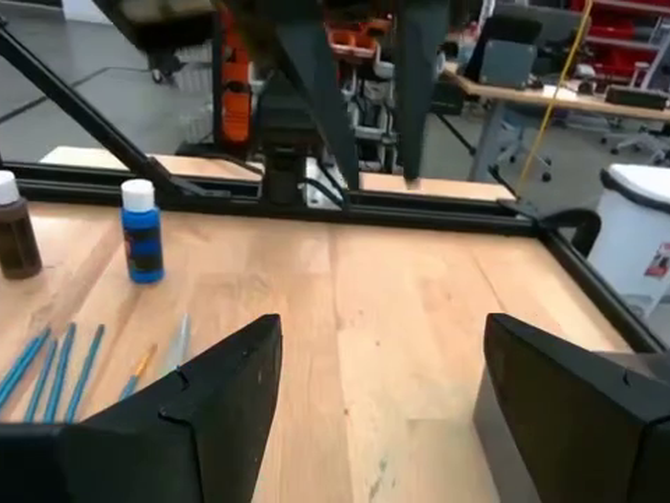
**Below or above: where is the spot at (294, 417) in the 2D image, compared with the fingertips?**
Below

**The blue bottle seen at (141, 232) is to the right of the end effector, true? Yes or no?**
No

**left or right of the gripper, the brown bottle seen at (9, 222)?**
Left

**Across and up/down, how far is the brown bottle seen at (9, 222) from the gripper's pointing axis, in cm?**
30.5 centimetres left, 5.7 centimetres down

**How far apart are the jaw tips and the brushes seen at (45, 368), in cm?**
33.6 centimetres

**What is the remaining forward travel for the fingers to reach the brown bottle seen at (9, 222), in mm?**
285 millimetres

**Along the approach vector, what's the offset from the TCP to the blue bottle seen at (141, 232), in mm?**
299 millimetres

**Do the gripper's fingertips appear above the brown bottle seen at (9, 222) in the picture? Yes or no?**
No

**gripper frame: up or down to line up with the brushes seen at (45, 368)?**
Down

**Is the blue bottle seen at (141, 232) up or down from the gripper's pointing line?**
Down

